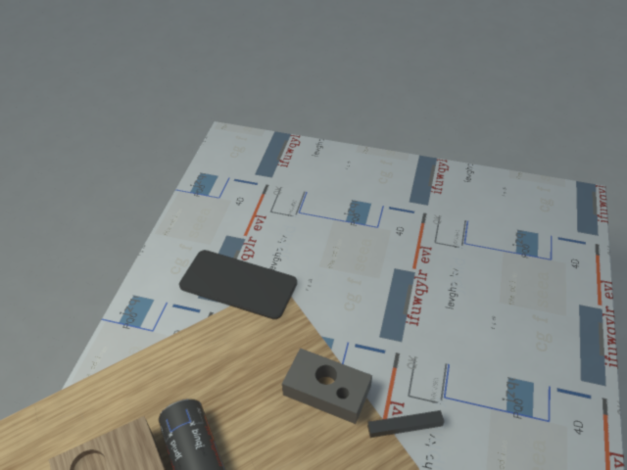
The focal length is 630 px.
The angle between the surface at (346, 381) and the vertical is 90 degrees.
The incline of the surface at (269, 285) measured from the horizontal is 0 degrees.
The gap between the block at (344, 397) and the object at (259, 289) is 2.8 in.
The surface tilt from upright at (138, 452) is 90 degrees.
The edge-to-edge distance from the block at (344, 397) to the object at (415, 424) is 0.6 in.
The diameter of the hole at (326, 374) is 1.1 in.
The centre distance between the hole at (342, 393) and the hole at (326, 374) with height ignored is 1.2 in.
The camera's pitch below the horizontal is 49 degrees.
